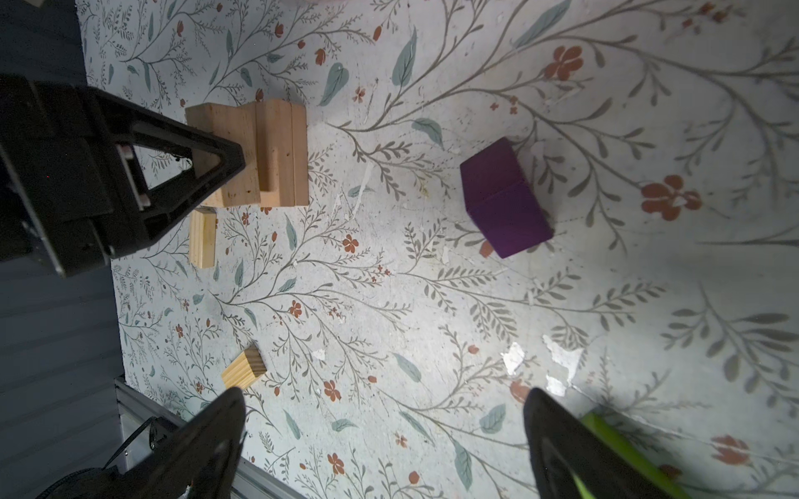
Which way would a fan aimed from the lime green block near 670,485 at the purple block near 503,208 push the air, left or right as seen by the camera? left
If the photo were a map with north at the top, would the lime green block near 670,485 be north of the purple block near 503,208? no
Tap the lime green block near 670,485 on its side farthest from the purple block near 503,208. Does it scoot left or right as the camera sees it? left
